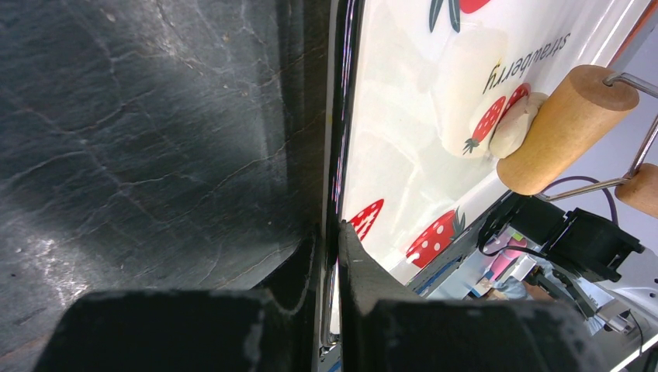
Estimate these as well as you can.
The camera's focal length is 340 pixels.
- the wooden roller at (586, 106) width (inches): 1.6
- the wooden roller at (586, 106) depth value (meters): 0.196
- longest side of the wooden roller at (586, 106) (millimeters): 94
